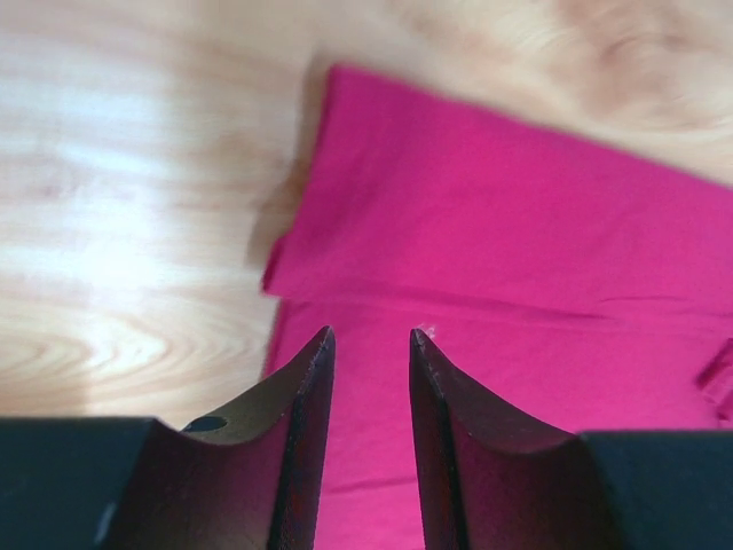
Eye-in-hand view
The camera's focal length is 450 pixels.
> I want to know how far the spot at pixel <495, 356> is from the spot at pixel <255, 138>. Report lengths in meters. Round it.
Close to 0.19m.
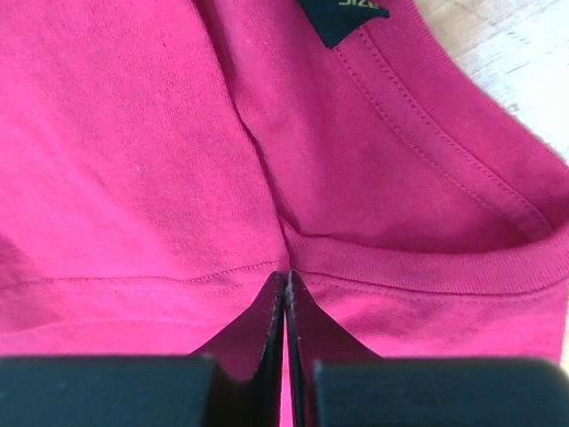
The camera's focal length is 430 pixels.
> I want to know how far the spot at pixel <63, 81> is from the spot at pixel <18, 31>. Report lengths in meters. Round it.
Close to 0.02m.
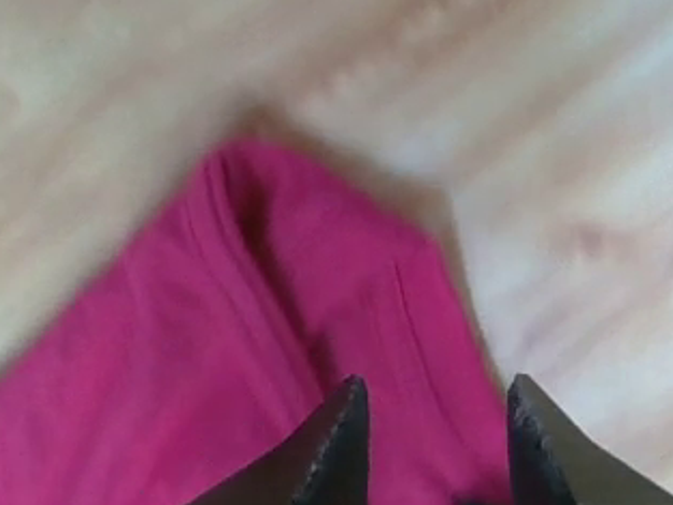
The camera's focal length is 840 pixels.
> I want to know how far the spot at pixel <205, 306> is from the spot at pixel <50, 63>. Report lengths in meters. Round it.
Close to 0.07m.
